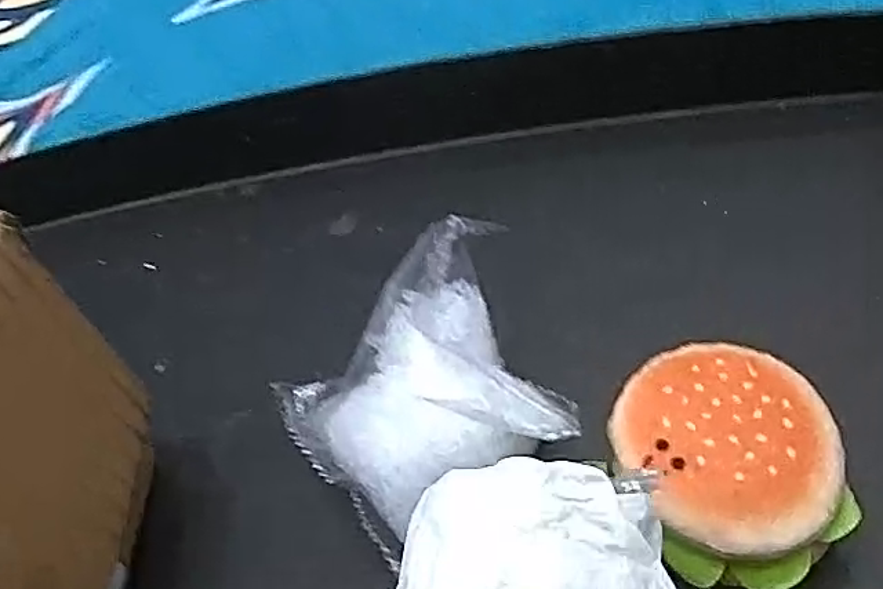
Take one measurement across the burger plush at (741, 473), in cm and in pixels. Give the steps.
Physical span ≈ 6.3 cm
Opposite edges: (675, 346), (799, 585)
Span in the image = sqrt((799 - 675)^2 + (585 - 346)^2) = 269 px
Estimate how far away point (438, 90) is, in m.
0.327
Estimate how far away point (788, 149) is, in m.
0.311
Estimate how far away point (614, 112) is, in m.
0.329
